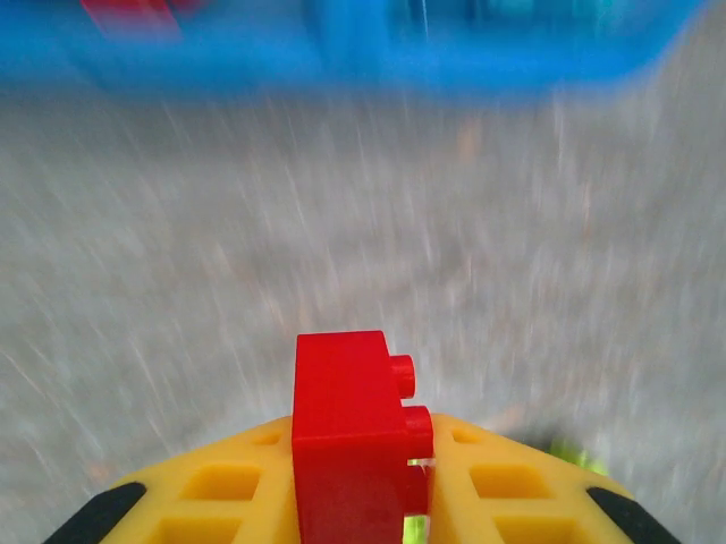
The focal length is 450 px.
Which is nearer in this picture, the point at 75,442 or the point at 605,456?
the point at 75,442

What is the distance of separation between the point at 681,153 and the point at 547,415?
192mm

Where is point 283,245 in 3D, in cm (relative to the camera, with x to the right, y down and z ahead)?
(-4.1, -1.5, 24.3)

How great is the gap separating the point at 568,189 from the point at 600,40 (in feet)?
0.28

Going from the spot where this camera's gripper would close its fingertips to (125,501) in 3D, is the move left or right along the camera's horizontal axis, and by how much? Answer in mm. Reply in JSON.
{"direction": "left", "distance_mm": 33}

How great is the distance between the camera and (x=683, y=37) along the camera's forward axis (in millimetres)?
288

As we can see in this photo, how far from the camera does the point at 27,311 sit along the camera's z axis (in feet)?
0.72

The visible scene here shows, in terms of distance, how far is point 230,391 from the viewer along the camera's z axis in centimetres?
24.0

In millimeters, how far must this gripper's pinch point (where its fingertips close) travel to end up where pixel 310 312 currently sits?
156

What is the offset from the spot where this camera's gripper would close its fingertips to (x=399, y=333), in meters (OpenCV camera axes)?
(0.023, 0.000, 0.163)

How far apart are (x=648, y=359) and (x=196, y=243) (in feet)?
0.95

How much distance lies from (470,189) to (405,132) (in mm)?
51

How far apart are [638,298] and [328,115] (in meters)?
0.23

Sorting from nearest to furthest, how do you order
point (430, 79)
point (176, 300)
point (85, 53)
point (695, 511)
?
1. point (85, 53)
2. point (430, 79)
3. point (176, 300)
4. point (695, 511)

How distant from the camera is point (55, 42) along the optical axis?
0.559ft

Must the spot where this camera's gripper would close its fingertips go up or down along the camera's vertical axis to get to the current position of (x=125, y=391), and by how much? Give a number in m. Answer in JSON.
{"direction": "down", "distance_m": 0.027}

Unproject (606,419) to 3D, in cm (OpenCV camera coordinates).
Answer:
(16.0, 9.4, 28.4)

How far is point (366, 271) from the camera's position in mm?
252

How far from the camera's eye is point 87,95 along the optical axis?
223 mm

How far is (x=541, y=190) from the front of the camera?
27.2cm

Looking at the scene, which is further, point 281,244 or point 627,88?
point 627,88

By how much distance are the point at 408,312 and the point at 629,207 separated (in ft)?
0.53

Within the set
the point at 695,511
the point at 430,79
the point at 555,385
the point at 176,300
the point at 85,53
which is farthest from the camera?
the point at 695,511

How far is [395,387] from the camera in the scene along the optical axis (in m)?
0.08

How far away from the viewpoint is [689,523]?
0.30 metres

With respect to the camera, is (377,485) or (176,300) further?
(176,300)

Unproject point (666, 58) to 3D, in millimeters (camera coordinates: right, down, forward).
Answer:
(200, -139, 286)
